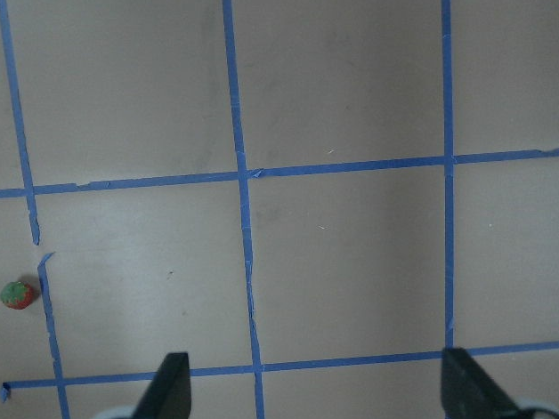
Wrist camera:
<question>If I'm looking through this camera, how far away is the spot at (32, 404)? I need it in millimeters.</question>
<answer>509</answer>
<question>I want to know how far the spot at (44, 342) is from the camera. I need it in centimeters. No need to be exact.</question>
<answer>50</answer>
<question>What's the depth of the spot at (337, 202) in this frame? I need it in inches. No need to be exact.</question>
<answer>19</answer>
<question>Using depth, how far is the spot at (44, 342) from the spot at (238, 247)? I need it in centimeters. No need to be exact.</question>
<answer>26</answer>
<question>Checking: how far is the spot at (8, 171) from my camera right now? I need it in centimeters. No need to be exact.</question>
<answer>47</answer>
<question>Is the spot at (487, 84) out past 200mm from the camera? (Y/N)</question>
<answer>Y.</answer>
